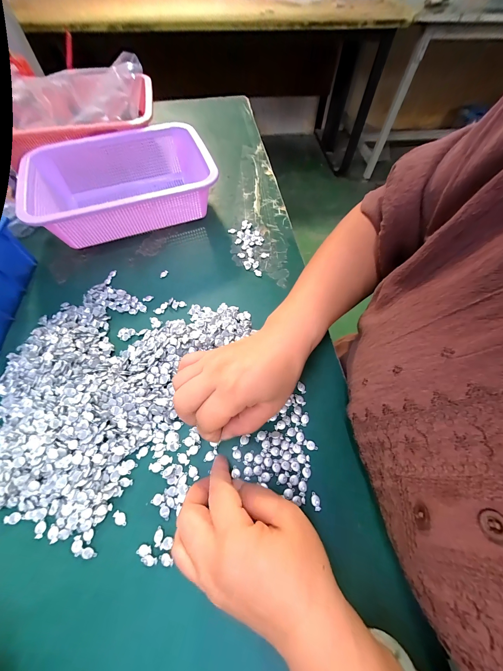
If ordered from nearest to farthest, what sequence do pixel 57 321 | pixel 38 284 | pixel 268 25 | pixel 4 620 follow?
pixel 4 620, pixel 57 321, pixel 38 284, pixel 268 25

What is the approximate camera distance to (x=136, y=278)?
35.7 cm

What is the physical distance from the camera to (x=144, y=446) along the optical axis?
25.1 centimetres

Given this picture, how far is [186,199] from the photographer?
0.361m

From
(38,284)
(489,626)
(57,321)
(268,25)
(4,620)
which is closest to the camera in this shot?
(489,626)

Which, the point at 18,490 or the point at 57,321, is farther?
the point at 57,321

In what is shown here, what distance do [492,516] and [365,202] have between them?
0.278 metres

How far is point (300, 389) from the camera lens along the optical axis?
278 millimetres

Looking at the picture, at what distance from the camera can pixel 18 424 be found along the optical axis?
24.9cm

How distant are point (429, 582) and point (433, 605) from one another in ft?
0.045

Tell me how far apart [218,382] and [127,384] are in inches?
5.32

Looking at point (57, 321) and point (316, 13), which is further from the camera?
point (316, 13)

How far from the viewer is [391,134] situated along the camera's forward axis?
1.835 m

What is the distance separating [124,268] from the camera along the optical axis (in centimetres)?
36.6

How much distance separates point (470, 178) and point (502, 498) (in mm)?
197

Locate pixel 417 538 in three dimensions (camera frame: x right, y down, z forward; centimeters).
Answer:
(10.5, 12.9, 15.9)

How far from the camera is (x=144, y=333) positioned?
1.028ft

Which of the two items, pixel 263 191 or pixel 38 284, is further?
pixel 263 191

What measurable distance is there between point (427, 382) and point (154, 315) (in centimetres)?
29.7

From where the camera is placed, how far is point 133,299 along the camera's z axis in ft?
1.111

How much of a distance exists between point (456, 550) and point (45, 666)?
0.954 feet

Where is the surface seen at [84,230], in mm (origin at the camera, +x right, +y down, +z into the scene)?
(-232, -146, 347)

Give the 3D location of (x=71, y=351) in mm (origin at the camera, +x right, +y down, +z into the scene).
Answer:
(-203, 18, 282)
